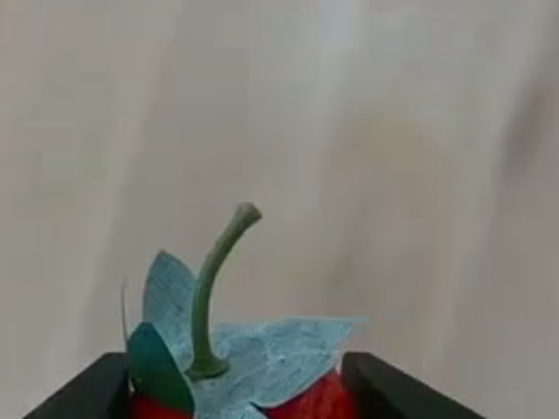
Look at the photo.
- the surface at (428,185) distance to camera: 0.18 m.
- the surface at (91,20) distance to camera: 0.18 m.
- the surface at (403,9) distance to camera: 0.18 m.
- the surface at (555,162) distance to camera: 0.19 m.
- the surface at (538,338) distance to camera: 0.19 m.
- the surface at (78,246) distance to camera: 0.17 m.
